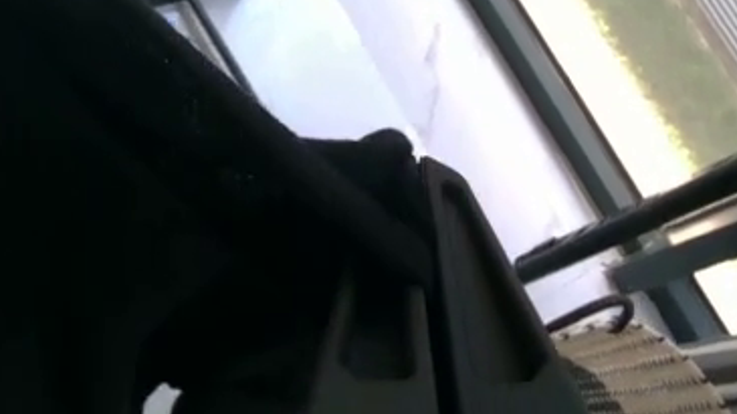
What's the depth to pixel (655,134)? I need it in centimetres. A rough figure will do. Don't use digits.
one hundred forty-one centimetres
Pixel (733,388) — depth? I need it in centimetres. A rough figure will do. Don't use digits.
one hundred sixteen centimetres
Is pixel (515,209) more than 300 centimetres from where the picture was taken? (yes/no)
no
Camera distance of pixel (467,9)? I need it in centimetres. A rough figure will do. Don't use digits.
one hundred fifty-three centimetres
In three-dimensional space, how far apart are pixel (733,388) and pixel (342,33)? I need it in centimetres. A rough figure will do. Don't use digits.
ninety-nine centimetres
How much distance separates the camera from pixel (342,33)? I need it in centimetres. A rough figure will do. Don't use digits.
one hundred thirty-four centimetres
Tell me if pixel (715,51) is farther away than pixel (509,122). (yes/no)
no
